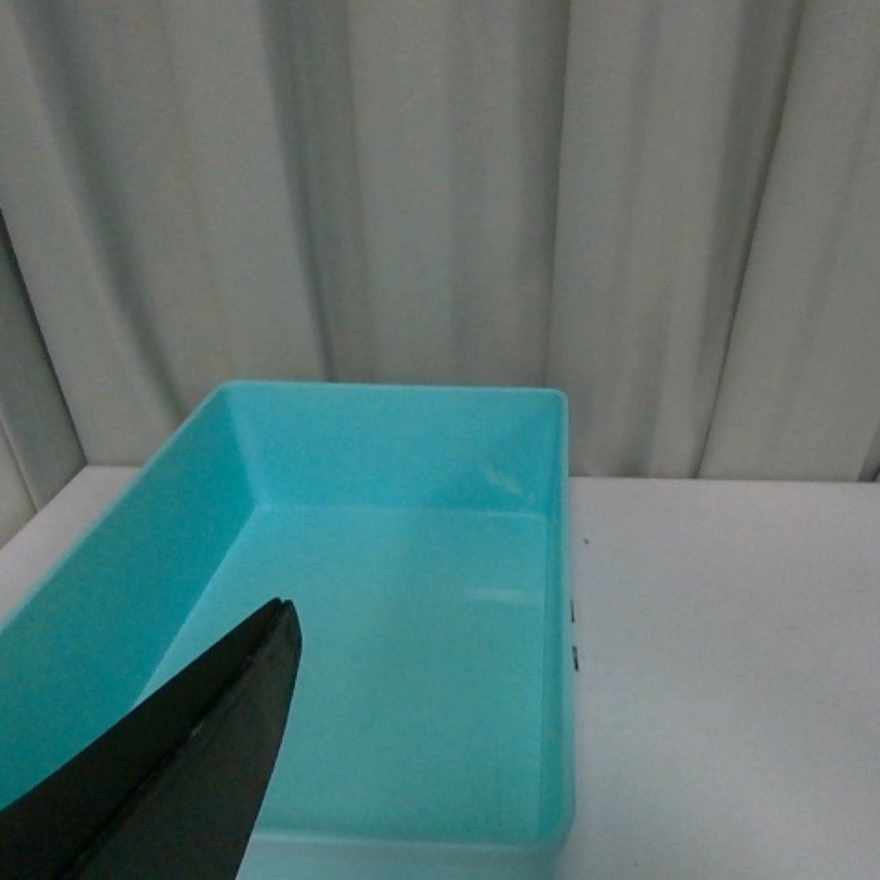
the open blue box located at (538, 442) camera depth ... 0.518 metres
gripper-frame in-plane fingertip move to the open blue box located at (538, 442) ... right: 0.007 metres, down: 0.185 metres
